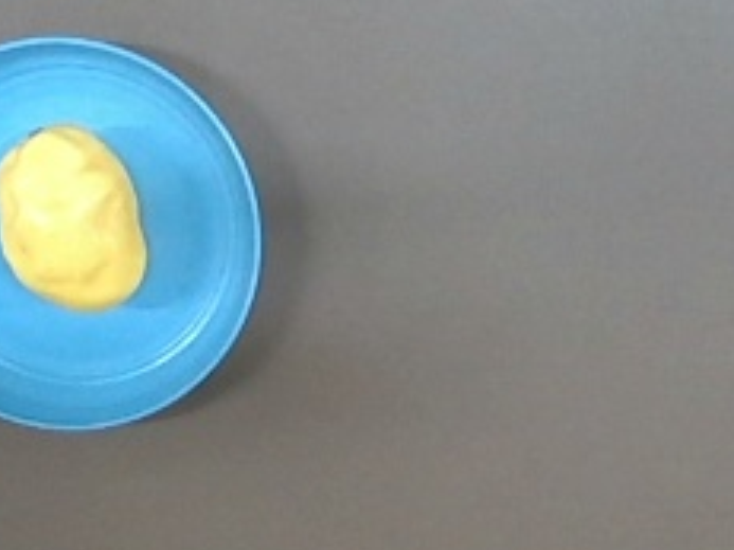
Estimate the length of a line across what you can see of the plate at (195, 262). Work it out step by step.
Real size ≈ 19.6 cm
Edge pixels: (63, 39), (63, 430)
Size in the image = 430 - 39 = 391 px
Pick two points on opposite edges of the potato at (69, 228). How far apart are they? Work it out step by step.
Real size ≈ 8.7 cm
Edge pixels: (50, 129), (86, 310)
Size in the image = √((86 - 50)² + (310 - 129)²) = 185 px
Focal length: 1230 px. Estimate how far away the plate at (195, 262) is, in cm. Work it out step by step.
Distance = focal length × real size / size in the image = 1230 × 19.6 / 391 = 61.7 cm
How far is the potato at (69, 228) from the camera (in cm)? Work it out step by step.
Distance = focal length × real size / size in the image = 1230 × 8.7 / 185 = 57.8 cm
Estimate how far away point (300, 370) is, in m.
0.64
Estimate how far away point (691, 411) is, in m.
0.64
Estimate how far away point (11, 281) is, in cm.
62.6
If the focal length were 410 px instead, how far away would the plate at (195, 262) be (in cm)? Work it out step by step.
Distance = focal length × real size / size in the image = 410 × 19.6 / 391 = 20.6 cm
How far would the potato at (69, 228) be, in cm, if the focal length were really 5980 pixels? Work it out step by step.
Distance = focal length × real size / size in the image = 5980 × 8.7 / 185 = 281.2 cm
